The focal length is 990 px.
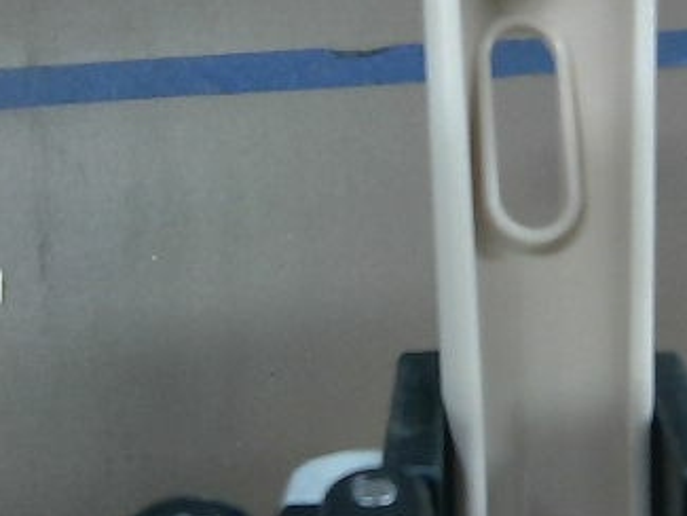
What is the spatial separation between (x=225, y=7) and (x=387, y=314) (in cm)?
8.6

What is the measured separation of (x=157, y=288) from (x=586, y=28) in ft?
0.459

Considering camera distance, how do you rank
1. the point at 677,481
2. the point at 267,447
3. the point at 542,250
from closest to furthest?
the point at 677,481 < the point at 542,250 < the point at 267,447

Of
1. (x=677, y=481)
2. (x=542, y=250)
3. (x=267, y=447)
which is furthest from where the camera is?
(x=267, y=447)

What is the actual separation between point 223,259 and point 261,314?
1.6 cm

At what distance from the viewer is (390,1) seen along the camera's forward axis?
0.246 meters

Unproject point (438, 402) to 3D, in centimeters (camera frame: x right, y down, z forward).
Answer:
(1.3, 2.0, 14.0)

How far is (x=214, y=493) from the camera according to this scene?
24.3cm

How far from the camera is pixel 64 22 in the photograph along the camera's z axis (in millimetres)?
250

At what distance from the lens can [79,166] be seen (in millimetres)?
248

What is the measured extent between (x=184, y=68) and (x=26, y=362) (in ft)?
0.258

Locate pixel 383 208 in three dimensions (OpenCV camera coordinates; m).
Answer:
(0.010, -0.012, 0.244)

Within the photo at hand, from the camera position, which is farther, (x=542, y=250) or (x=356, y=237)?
(x=356, y=237)

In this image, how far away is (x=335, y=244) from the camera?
244 mm

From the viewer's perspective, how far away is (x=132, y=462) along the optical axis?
0.244 metres

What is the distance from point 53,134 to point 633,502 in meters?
0.168

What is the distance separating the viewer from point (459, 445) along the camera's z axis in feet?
0.449

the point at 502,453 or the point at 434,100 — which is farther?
the point at 502,453

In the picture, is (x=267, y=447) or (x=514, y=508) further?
(x=267, y=447)

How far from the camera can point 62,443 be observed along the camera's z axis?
0.805 feet

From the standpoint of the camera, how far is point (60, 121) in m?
0.249

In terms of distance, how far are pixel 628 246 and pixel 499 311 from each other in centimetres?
2.5

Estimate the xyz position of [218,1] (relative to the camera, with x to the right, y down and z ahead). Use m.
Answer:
(-0.031, -0.064, 0.248)
